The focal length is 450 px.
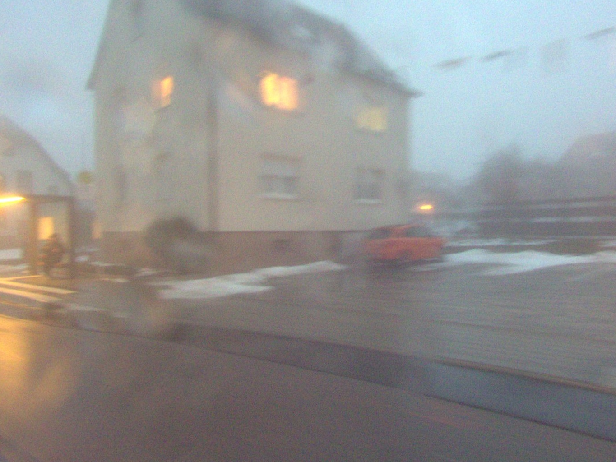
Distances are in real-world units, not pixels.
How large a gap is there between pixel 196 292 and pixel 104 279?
4.21 metres

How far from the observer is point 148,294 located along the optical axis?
425 inches

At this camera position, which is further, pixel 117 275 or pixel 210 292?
pixel 117 275

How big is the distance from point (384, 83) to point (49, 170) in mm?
46462

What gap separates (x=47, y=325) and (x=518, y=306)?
13.2 meters

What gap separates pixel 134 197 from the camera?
1657 cm

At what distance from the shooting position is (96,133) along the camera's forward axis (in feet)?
63.4

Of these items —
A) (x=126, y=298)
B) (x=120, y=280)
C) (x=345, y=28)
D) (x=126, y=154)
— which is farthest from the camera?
(x=126, y=154)

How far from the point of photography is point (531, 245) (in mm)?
17920

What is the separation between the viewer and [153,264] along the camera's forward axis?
15512 mm

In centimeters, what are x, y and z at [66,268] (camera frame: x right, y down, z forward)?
(-720, 109, 1409)

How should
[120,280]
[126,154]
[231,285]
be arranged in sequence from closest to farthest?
[231,285] < [120,280] < [126,154]

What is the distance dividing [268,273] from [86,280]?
18.3 feet

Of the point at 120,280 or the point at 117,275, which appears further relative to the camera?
the point at 117,275

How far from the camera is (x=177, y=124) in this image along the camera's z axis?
2564mm

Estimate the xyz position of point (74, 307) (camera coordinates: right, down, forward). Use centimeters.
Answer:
(-477, 152, 964)

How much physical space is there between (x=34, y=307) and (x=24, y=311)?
573 mm

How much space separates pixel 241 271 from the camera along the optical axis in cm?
1396

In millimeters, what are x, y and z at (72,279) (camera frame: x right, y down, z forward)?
(-6989, 1422, 14057)

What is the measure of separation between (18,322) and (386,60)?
29.3 ft

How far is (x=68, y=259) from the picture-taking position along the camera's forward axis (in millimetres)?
14042

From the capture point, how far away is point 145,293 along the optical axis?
10.9m

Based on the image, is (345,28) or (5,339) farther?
(5,339)
